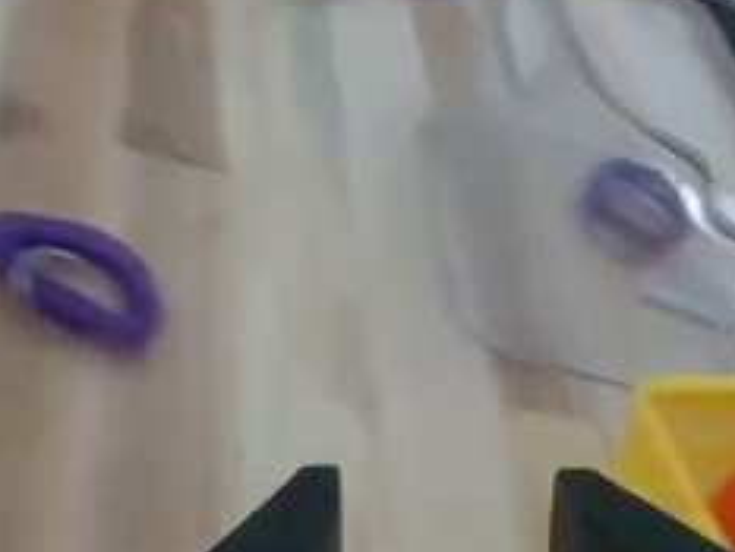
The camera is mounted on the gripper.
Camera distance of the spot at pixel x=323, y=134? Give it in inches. 16.0 inches
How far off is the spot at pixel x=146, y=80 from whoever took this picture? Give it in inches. 15.1 inches
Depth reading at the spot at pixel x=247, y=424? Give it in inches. 11.6 inches
